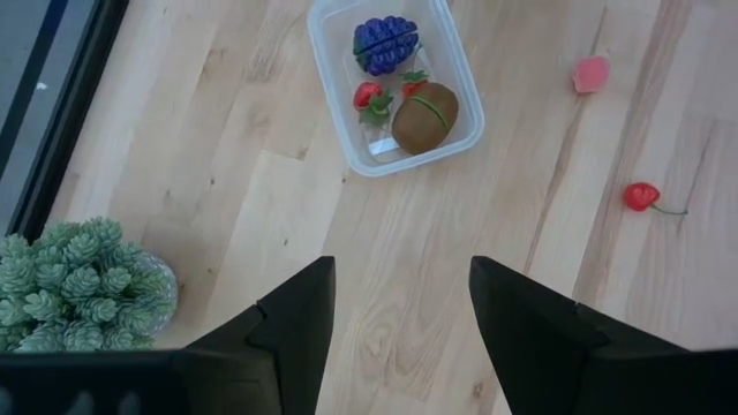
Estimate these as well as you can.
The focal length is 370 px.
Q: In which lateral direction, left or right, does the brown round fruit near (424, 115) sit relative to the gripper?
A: right
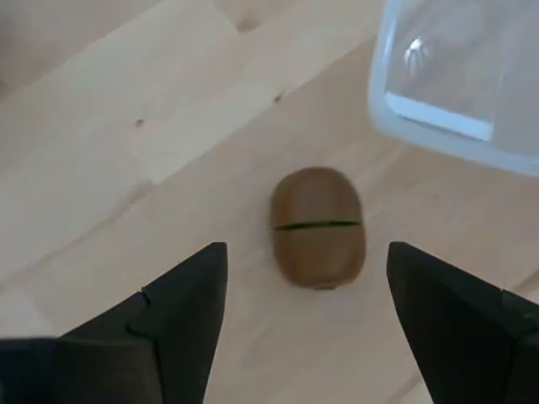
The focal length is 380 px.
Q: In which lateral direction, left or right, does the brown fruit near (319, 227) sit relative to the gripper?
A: right
